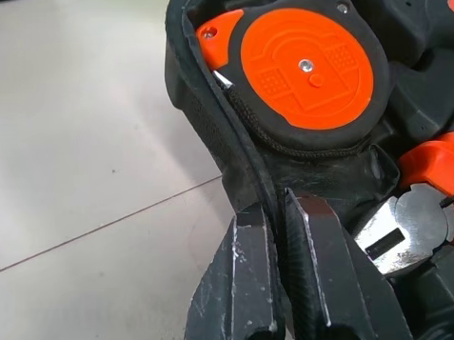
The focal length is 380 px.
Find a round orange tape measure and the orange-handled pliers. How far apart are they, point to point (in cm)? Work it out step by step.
Round orange tape measure: pixel (303, 59), depth ≈ 12.1 cm
Orange-handled pliers: pixel (412, 224), depth ≈ 11.8 cm
Gap in the image plane ≈ 6.3 cm
Depth gap = 12.1 − 11.8 = 0.3 cm
Total distance = √(gap in the image plane² + depth gap²) = √(6.3² + 0.3²) = 6.3 cm
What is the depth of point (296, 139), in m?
0.11
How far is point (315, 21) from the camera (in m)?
0.13
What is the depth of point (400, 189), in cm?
13.0
